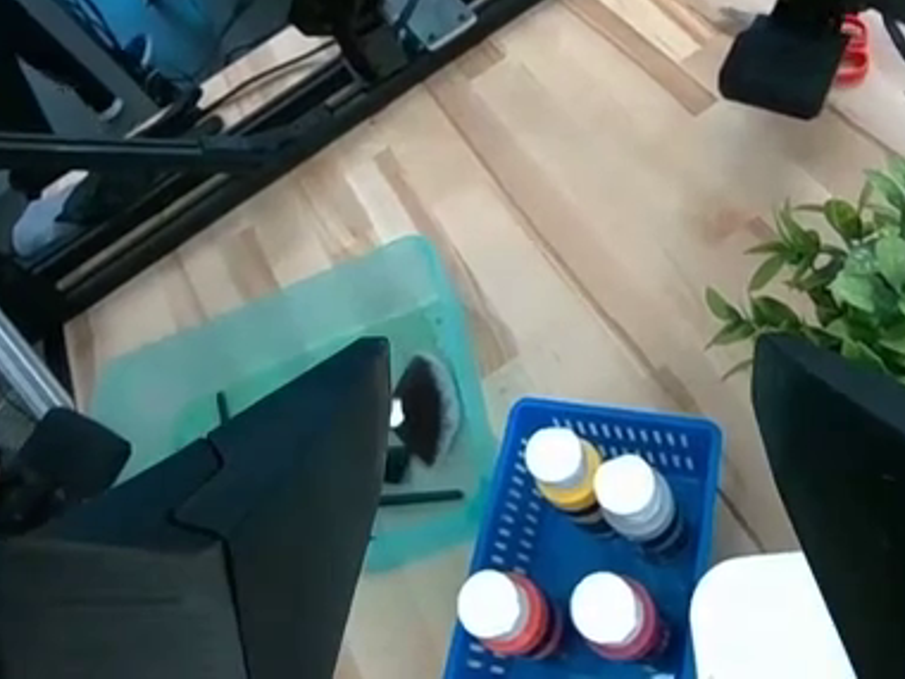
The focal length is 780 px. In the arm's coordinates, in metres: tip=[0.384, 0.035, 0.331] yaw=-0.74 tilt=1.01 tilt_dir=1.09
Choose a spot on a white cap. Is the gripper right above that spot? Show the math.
White cap: pixel (603, 599)
Spot straight below the gripper: (788, 635)
Gap right in the picture ≈ -0.068 m
Gap up in the picture ≈ 0.014 m
Picture right, in the arm's axes = (cos(yaw), sin(yaw)) = (cos(-0.74), sin(-0.74)) = (0.738, -0.674)
Picture up, in the arm's axes = (-sin(yaw), cos(yaw)) = (0.674, 0.738)
Move = gap right * picture right + gap up * picture up = -0.068 * (0.738, -0.674) + 0.014 * (0.674, 0.738) = (-0.041, 0.056) m
New position = tip + move = (0.384, 0.035) + (-0.041, 0.056) = (0.343, 0.091) m
Distance to move = sqrt((-0.041)^2 + 0.056^2) = 0.069 m
Lined up (within 0.02 m)? 0.069 >= 0.02, so no
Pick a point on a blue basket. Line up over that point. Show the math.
Blue basket: pixel (534, 544)
Spot straight below the gripper: (788, 635)
Gap right in the picture ≈ -0.132 m
Gap up in the picture ≈ 0.061 m
Picture right, in the arm's axes = (cos(yaw), sin(yaw)) = (cos(-0.74), sin(-0.74)) = (0.738, -0.674)
Picture up, in the arm's axes = (-sin(yaw), cos(yaw)) = (0.674, 0.738)
Move = gap right * picture right + gap up * picture up = -0.132 * (0.738, -0.674) + 0.061 * (0.674, 0.738) = (-0.056, 0.134) m
New position = tip + move = (0.384, 0.035) + (-0.056, 0.134) = (0.328, 0.169) m
Distance to move = sqrt((-0.056)^2 + 0.134^2) = 0.145 m
Lined up before moving (within 0.02 m)? 0.145 >= 0.02, so no
